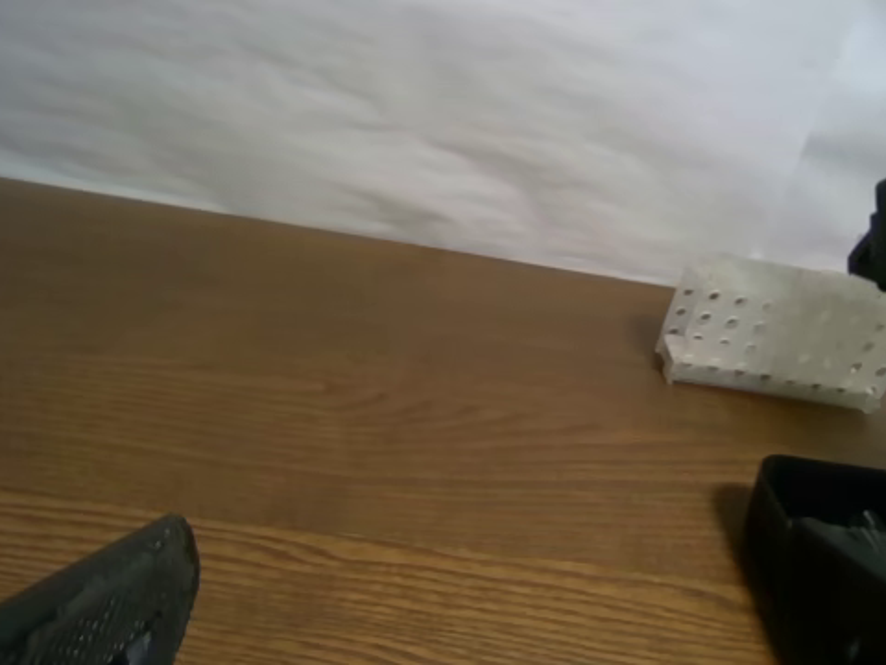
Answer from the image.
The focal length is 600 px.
Relative to my fingers, the rack @ (790,333) is on my right.
In the gripper's forward direction, the gap from the tips to the rack @ (790,333) measures 0.36 m.
